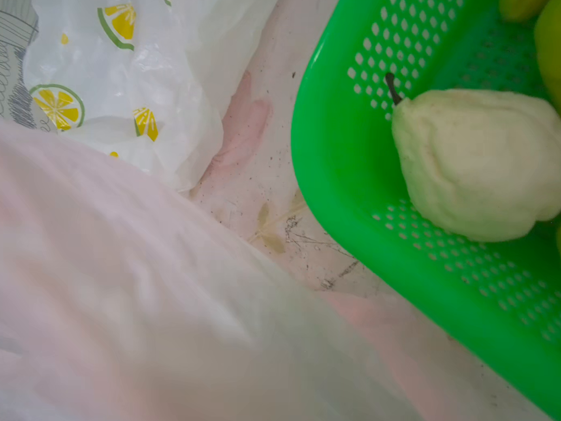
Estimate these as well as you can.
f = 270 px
closest to claw, the lemon-print bag at (142, 46) or the green basket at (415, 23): The green basket
